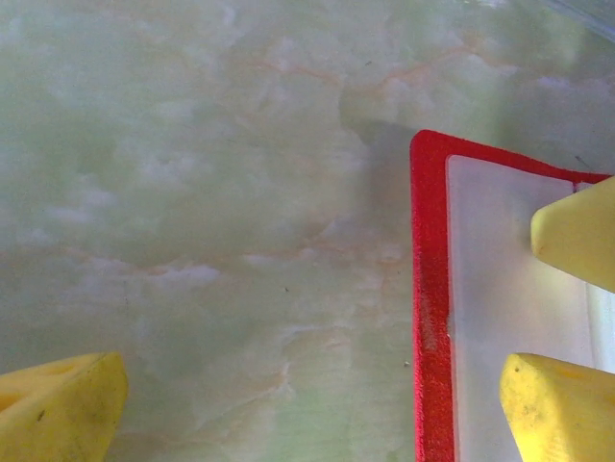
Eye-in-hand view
Seen from the camera, the point at 604,139 lies at a depth of 148 mm.
Relative to the point at 338,296, the point at 458,67 is further back by 23 mm.
The camera depth at the point at 304,34 is 125 mm.
The image puts the point at 546,65 at a depth of 147 mm.
Measured in 3D, the distance from the point at 338,296 to the point at 466,123 is 78 mm.
The direct distance between the point at 551,88 and the point at 546,65 works out to 9 mm.
The camera depth at the point at 466,123 is 134 mm.
